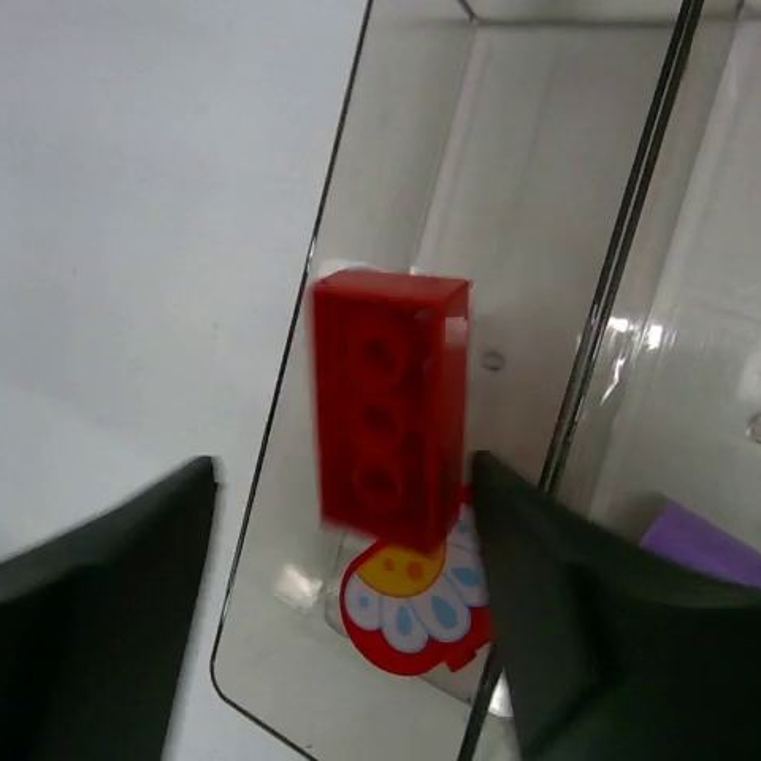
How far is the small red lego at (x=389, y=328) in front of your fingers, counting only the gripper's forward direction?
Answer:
13 millimetres.
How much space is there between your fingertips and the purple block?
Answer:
89 millimetres.
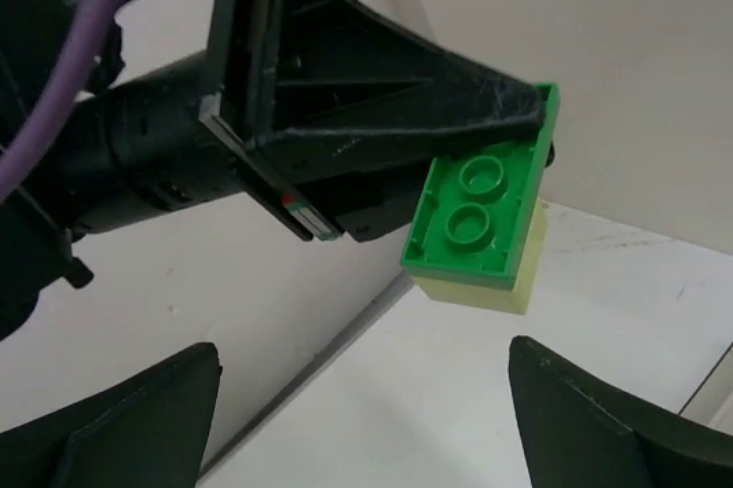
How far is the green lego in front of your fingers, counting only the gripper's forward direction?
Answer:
36 millimetres.
